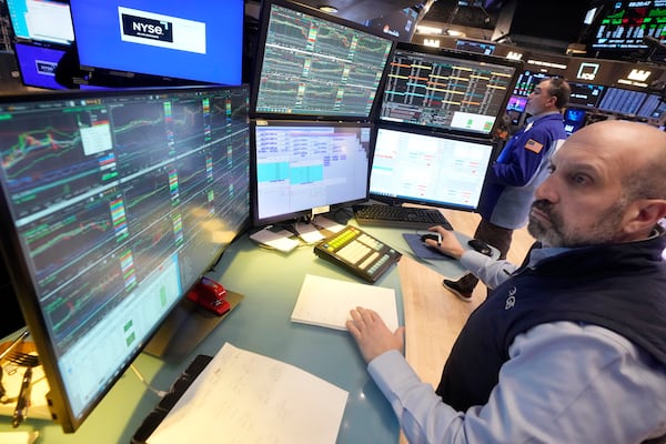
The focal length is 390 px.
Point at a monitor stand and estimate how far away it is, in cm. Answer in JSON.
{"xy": [187, 329], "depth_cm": 87.2}
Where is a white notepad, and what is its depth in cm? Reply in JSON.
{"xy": [341, 301], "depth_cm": 102.3}
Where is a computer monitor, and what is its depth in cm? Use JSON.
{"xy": [447, 89], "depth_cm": 151.7}
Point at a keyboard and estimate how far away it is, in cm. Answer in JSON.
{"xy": [400, 217], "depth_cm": 157.1}
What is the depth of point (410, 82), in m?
1.511
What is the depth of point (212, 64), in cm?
119.1
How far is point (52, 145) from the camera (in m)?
0.509
